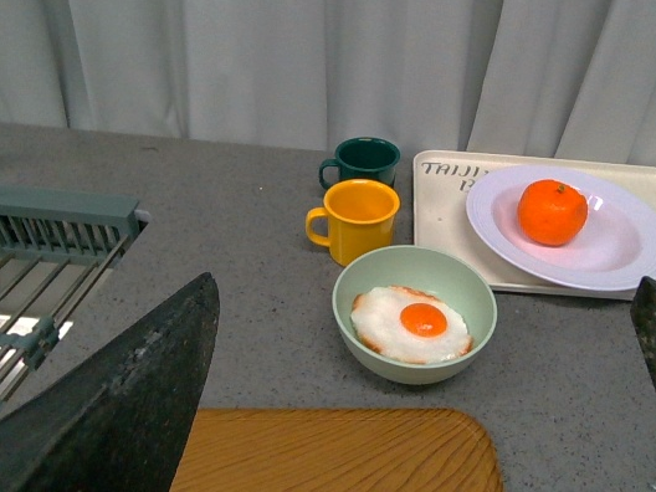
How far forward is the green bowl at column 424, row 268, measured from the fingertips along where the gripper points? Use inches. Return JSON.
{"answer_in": 11.5}
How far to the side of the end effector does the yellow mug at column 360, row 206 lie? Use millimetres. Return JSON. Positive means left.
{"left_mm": 26}
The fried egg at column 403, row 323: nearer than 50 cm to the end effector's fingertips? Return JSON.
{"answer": true}
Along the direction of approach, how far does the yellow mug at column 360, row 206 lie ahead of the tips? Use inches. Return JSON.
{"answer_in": 15.3}
